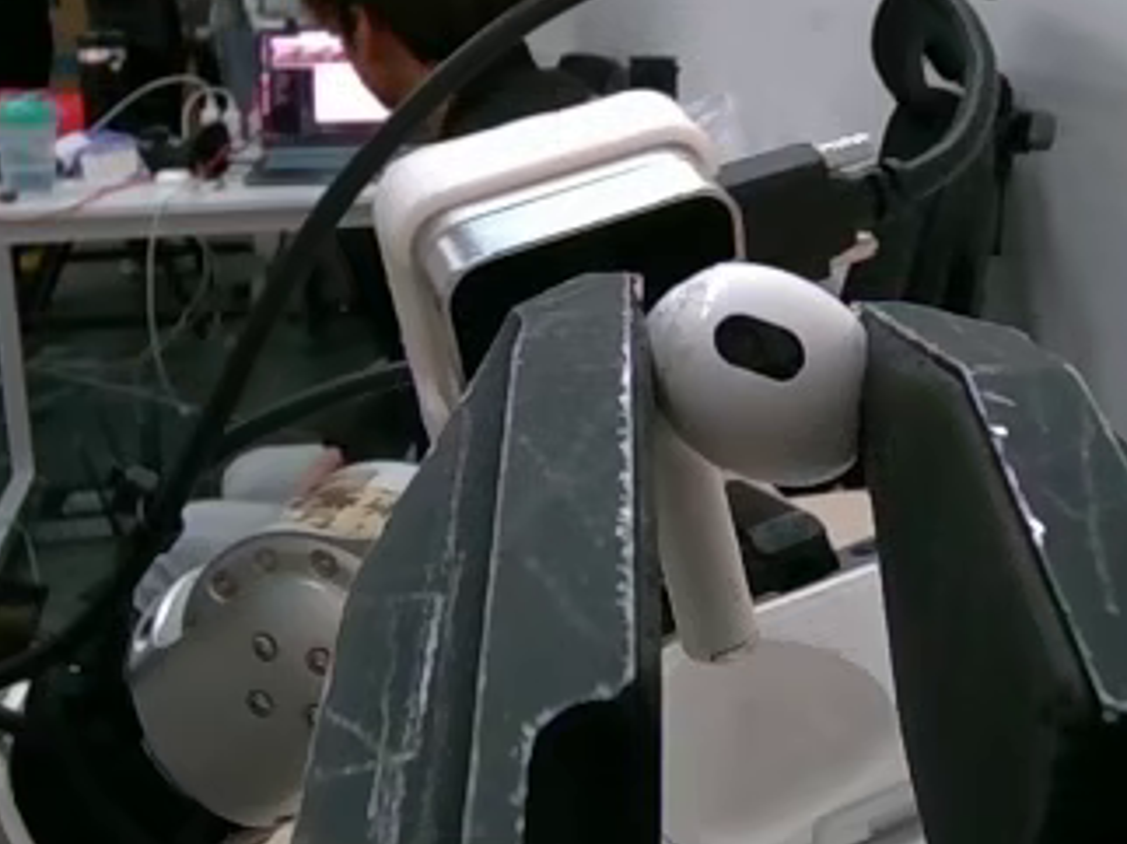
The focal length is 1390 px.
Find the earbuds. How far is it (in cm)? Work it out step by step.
Position in the image: (743, 400)
Edges: (757, 264), (757, 481)
Span in the image = 481 - 264 = 217 px
True span ~ 1.6 cm
Depth = focal length * true span / span in the image = 1390 * 1.6 / 217 = 10.2 cm
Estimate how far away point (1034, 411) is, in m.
0.077
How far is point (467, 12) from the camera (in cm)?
117.5
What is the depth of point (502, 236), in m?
0.173
